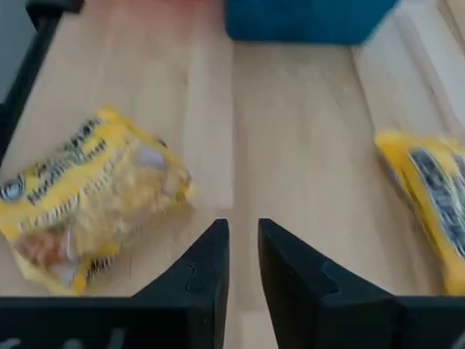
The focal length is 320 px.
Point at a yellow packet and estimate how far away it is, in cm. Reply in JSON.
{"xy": [83, 198], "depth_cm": 21.3}
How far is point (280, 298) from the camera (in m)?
0.083
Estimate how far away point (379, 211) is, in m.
0.264
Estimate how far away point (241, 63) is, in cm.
33.9
